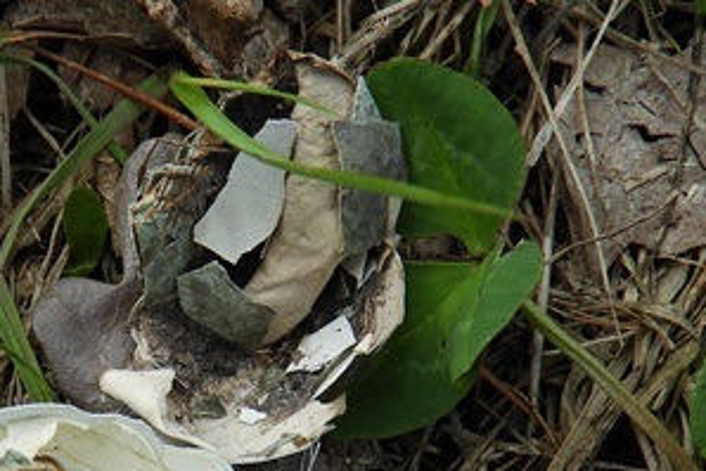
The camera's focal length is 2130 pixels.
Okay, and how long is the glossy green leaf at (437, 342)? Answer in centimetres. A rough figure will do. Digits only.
2

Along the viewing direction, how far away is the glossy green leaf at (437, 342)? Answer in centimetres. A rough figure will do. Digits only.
17

